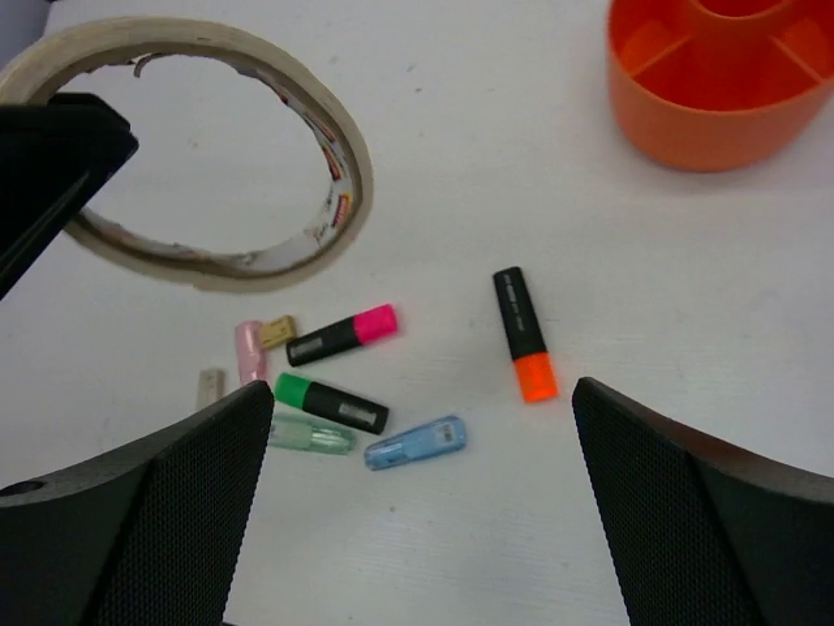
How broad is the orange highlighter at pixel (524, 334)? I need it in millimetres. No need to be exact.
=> 24 mm
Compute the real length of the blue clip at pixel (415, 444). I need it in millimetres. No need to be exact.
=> Maybe 87 mm.
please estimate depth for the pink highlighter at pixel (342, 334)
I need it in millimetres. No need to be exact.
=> Depth: 435 mm.
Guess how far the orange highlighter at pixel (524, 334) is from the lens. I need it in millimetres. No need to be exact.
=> The depth is 386 mm.
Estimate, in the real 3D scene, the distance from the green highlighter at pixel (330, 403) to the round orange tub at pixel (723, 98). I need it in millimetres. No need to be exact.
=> Just about 358 mm.
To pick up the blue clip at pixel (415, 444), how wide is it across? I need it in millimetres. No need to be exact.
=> It's about 25 mm across.
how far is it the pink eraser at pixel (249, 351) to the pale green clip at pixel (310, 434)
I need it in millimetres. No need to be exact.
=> The distance is about 101 mm.
